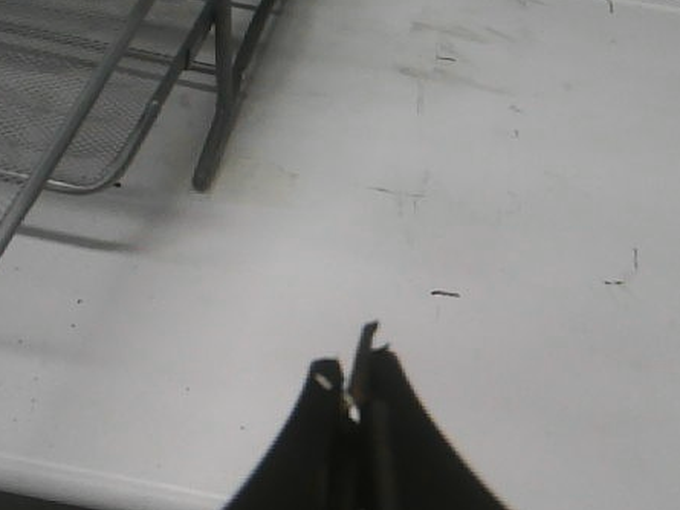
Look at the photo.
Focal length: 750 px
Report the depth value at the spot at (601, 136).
That's 50.0 cm.

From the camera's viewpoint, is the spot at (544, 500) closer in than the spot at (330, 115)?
Yes

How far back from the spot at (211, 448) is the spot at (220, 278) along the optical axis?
5.8 cm, approximately.

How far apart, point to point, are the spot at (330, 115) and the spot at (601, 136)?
Somewhere around 18.1 cm.

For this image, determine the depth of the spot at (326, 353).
Roughly 38.2 cm.

